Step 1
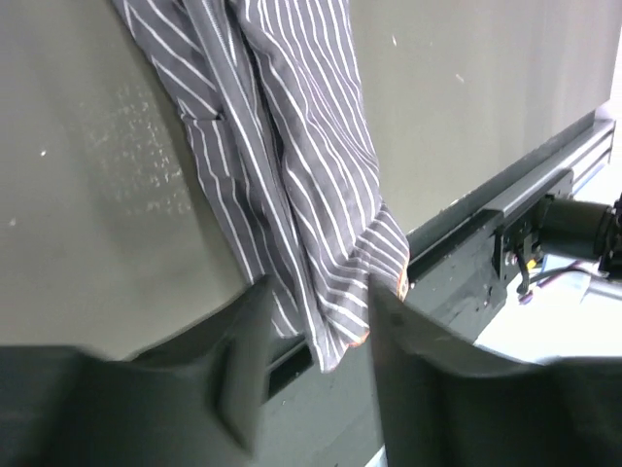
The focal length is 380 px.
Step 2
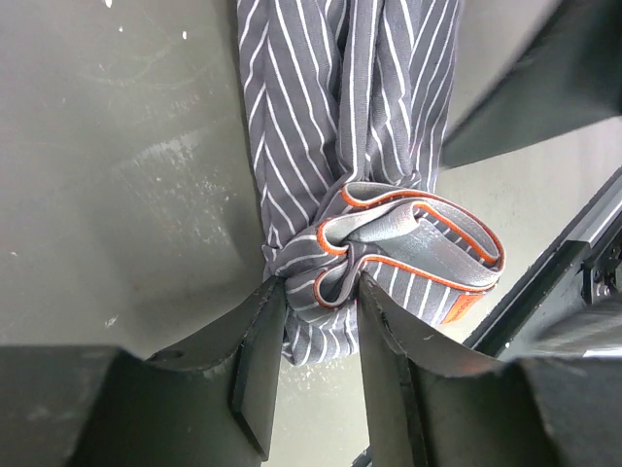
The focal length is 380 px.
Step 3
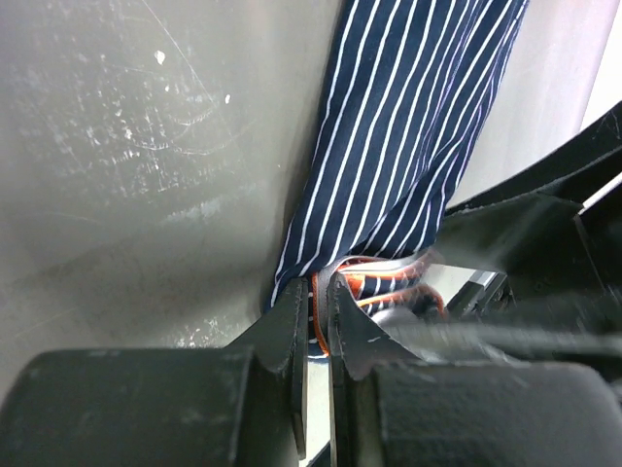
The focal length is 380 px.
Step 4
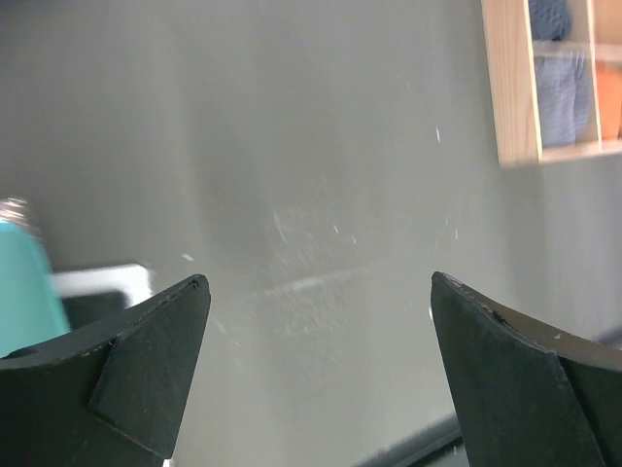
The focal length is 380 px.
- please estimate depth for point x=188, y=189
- Approx. 288mm
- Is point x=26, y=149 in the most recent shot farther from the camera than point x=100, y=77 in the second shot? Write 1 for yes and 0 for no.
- 1
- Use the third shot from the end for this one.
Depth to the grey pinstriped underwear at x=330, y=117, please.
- Approx. 131mm
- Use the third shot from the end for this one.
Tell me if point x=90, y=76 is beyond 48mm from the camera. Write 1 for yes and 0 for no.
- 1
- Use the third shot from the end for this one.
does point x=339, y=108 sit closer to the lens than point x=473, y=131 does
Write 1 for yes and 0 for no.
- 1
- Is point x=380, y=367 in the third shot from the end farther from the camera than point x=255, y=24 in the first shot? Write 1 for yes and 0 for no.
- 0
